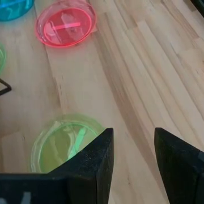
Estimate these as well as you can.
sideways + vertical offset from gripper axis to the green plate at [60, 144]
A. 123 mm to the right / 143 mm up B. 123 mm to the left / 143 mm down C. 123 mm to the right / 143 mm down D. 123 mm to the left / 143 mm up
-> B
How far must the end effector move forward until its tips are level with the green plate at [60, 144]?
A. 211 mm B. 862 mm C. 338 mm D. 539 mm
-> A
